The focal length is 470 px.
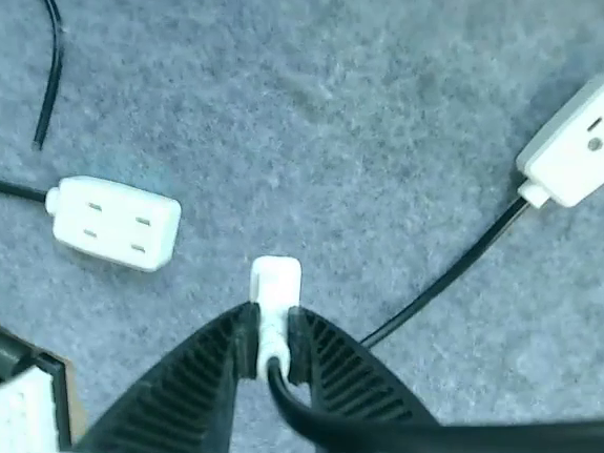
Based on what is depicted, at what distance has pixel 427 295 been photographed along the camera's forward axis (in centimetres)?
21.7

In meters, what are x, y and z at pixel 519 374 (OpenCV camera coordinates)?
(0.104, 0.071, 0.226)

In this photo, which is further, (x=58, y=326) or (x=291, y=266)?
(x=58, y=326)

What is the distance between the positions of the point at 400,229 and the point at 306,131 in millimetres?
61

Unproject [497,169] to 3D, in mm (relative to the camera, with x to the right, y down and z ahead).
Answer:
(86, -25, 208)

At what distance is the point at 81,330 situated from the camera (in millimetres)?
233

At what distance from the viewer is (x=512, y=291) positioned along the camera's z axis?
0.714ft

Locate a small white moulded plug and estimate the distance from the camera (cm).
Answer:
(275, 280), 14.0 cm

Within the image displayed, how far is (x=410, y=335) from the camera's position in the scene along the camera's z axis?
0.739ft

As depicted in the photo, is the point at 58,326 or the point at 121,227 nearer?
the point at 121,227

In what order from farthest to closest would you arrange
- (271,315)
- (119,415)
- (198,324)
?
(198,324) > (271,315) > (119,415)

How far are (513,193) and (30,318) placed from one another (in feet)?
0.768

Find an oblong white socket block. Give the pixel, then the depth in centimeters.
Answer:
(117,221), 20.2 centimeters

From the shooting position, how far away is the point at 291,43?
203 millimetres

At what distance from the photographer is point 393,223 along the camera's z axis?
215 millimetres

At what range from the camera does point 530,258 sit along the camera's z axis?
214 millimetres

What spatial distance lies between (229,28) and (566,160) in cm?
14.8

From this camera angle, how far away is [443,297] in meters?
0.220

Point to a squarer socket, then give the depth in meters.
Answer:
(580, 139), 0.185 meters

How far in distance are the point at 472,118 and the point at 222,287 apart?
0.136 m

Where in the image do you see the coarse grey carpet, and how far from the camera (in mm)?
(379, 108), 206 mm
